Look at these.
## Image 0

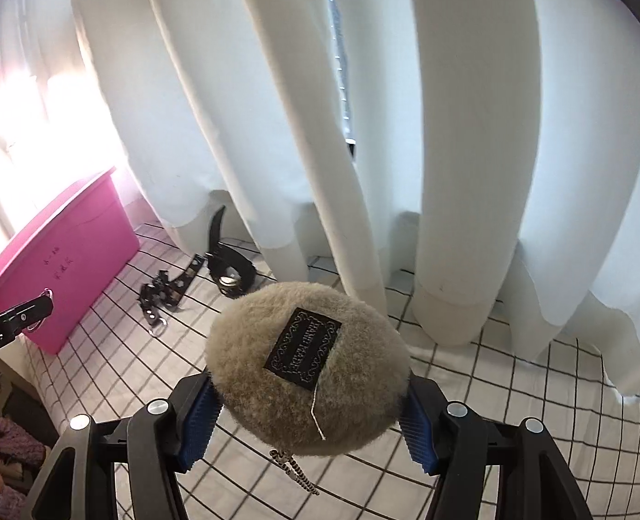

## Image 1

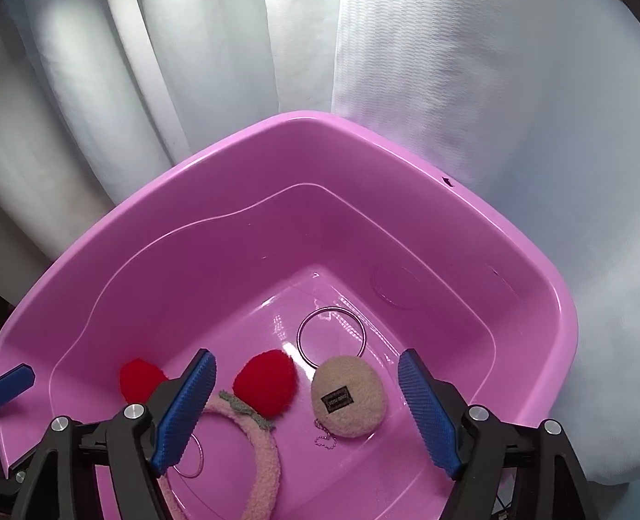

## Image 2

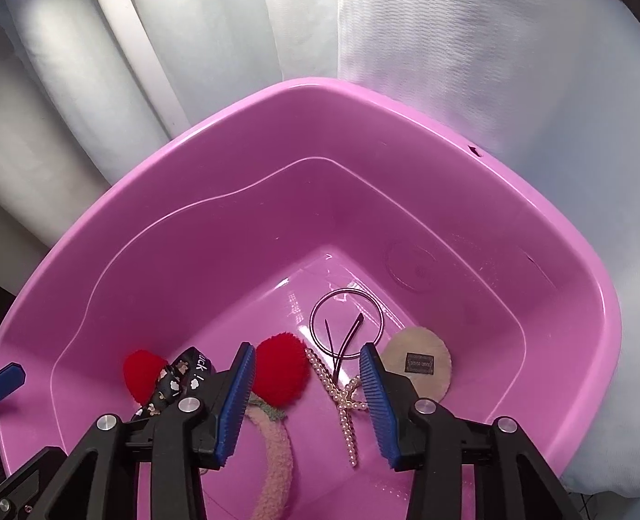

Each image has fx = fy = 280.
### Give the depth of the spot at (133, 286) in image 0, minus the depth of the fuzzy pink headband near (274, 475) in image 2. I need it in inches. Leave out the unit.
9.7

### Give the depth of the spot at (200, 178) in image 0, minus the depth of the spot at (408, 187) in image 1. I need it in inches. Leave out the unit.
9.6

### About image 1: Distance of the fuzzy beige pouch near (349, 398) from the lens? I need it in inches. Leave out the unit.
8.6

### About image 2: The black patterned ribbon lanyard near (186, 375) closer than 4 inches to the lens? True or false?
False.

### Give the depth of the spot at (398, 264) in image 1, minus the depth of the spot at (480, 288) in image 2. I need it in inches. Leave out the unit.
2.5

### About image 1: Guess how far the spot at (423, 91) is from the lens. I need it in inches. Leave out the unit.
4.8

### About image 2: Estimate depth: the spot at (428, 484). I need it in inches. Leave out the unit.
1.8

